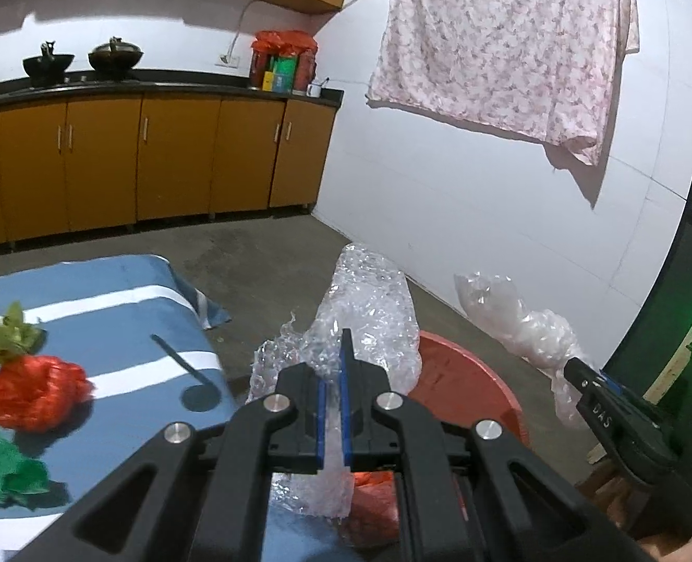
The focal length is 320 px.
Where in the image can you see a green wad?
(2, 472)

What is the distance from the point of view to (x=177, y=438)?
0.063 meters

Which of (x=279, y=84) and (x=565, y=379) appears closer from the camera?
(x=565, y=379)

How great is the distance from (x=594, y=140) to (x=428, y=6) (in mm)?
1057

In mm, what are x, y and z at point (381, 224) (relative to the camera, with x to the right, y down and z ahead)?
(195, -308, 1729)

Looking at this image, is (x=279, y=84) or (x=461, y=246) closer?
(x=461, y=246)

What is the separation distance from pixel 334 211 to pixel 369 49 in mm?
1039

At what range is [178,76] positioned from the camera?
1470 millimetres

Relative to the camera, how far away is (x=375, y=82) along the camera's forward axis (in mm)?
1497

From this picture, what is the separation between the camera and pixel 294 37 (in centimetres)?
165.9

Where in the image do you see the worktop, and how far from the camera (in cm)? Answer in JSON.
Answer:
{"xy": [125, 297], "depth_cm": 32.9}

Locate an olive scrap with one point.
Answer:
(2, 333)

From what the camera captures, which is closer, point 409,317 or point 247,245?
point 409,317

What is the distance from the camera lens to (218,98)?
130.2 cm

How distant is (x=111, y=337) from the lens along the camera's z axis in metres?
0.271

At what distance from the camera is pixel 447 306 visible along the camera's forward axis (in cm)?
152.0

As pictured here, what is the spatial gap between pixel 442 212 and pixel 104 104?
165.0 centimetres

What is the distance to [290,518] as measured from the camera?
18.4 cm

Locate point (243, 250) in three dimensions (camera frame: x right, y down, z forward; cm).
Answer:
(-50.9, -14.9, 153.2)

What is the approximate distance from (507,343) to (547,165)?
3.797 ft
